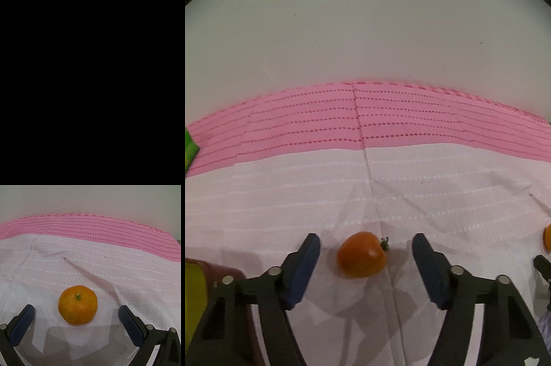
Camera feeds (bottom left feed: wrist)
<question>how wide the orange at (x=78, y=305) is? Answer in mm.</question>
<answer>about 41mm</answer>
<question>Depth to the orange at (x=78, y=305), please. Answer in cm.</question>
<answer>about 9.0cm</answer>
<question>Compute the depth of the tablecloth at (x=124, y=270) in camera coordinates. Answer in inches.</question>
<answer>about 5.8in</answer>
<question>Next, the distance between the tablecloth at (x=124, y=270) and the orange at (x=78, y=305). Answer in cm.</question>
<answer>about 10.1cm</answer>
